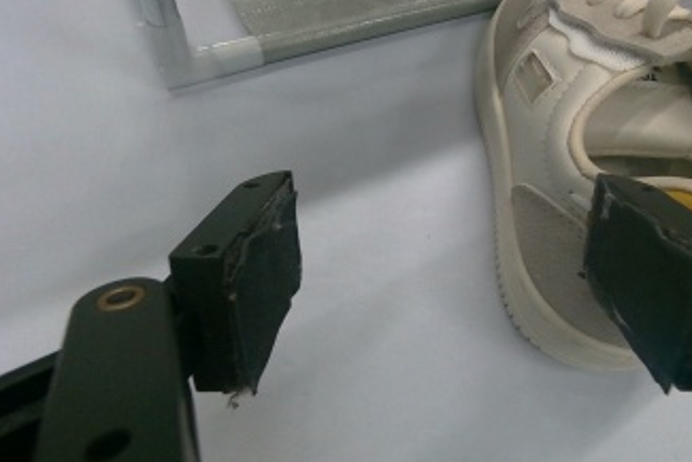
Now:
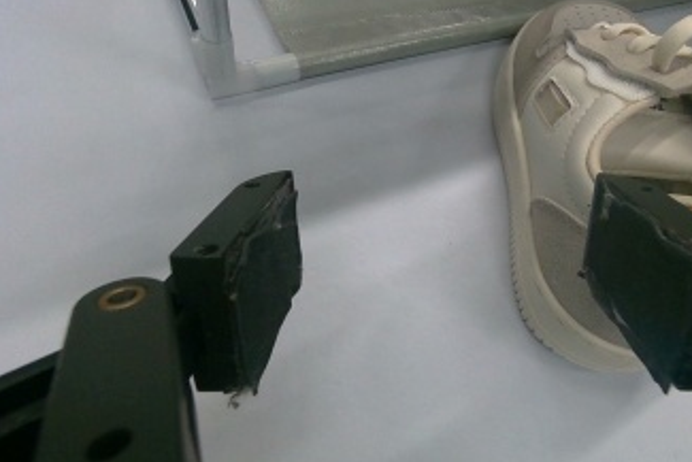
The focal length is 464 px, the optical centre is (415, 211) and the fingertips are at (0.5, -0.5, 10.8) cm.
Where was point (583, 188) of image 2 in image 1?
[565, 172]
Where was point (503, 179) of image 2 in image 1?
[486, 164]
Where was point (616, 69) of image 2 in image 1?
[601, 36]
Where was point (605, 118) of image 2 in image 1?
[590, 91]
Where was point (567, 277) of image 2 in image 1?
[551, 271]
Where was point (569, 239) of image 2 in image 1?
[551, 229]
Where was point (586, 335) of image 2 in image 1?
[574, 332]
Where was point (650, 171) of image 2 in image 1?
[643, 150]
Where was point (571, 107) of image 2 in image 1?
[553, 81]
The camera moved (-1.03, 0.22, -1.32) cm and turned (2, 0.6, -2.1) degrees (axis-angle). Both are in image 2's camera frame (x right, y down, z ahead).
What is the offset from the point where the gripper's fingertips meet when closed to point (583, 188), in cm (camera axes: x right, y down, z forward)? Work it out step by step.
Match in image 1: (565, 172)
Lens distortion: small
Corrected for the turn = (565, 172) rotated by (-2, -0.6, 2.1) degrees = (560, 194)
Disparity in x = 560 − 583 = -23 px
Pixels from centre = 560 − 415 = 145 px
Depth = (focal length × move right − pixels from centre × move ahead) ÷ disparity = (464 × (-1.03) − 145 × (-1.32)) ÷ (-23) = (-477.92 − (-191.4)) ÷ (-23) = -286.52 ÷ (-23) = 12.5 cm
Right of the camera = (x − centre x) × depth ÷ focal length = (583 − 415) × 12.5 ÷ 464 = 4.5 cm
Down from the camera = (y − centre y) × depth ÷ focal length = (188 − 211) × 12.5 ÷ 464 = -0.6 cm
From the fingertips = (right, down, depth) − fingertips = (4.5, -0.6, 12.5) − (0.5, -0.5, 10.8) = (4.0, -0.1, 1.7) cm
Between the fingers? no
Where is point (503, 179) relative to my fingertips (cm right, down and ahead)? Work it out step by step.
Match in image 1: (486, 164)
Lens distortion: small
Corrected for the turn = (486, 164) rotated by (-2, -0.6, 2.1) degrees = (482, 183)
Disparity in x = 482 − 503 = -21 px
Pixels from centre = 482 − 415 = 67 px
Depth = (focal length × move right − pixels from centre × move ahead) ÷ disparity = (464 × (-1.03) − 67 × (-1.32)) ÷ (-21) = (-477.92 − (-88.44)) ÷ (-21) = -389.48 ÷ (-21) = 18.5 cm
Right of the camera = (x − centre x) × depth ÷ focal length = (503 − 415) × 18.5 ÷ 464 = 3.5 cm
Down from the camera = (y − centre y) × depth ÷ focal length = (179 − 211) × 18.5 ÷ 464 = -1.3 cm
From the fingertips = (right, down, depth) − fingertips = (3.5, -1.3, 18.5) − (0.5, -0.5, 10.8) = (3.0, -0.8, 7.7) cm
Between the fingers? no
